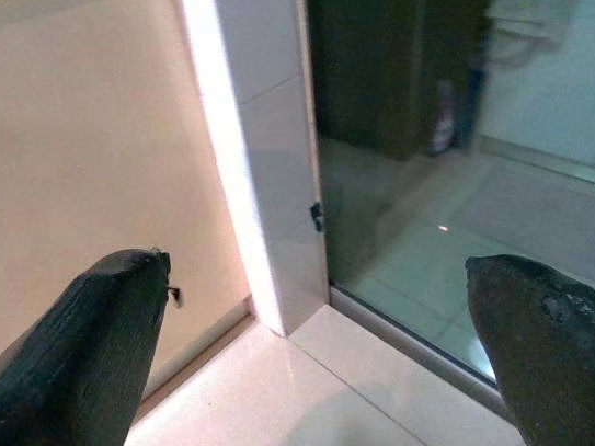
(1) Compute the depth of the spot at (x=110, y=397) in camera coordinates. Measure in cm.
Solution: About 6.8 cm from the camera.
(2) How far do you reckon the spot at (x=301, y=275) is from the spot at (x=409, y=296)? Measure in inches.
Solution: approx 8.7 in
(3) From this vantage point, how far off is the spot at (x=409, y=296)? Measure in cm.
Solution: Maybe 90.7 cm.
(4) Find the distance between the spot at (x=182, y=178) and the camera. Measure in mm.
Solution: Somewhere near 711 mm.
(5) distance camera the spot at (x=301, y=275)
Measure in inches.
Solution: Depth: 36.1 in.
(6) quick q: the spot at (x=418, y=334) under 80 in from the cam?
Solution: yes
